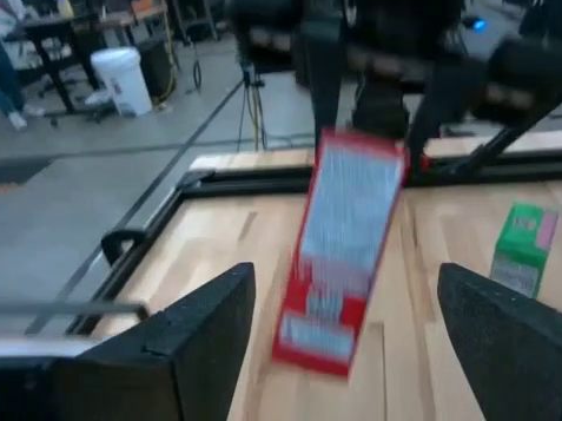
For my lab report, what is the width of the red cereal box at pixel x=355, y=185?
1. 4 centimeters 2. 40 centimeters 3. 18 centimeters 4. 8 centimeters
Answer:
1
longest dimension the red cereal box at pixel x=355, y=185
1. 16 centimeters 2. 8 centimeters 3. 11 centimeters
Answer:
3
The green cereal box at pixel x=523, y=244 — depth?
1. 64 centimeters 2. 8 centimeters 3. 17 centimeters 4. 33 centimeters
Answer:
4
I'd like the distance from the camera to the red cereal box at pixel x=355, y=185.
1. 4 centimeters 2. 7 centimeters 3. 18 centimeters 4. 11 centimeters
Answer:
3
